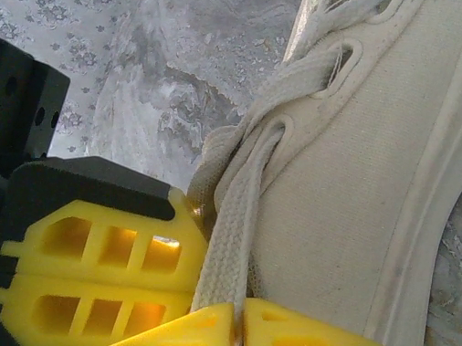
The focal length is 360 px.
Query: Identify the cream sneaker and give its position relative to the camera as x, y, z in mm, using the axes x forward, y right, z down.
Result: 108, 31, 0
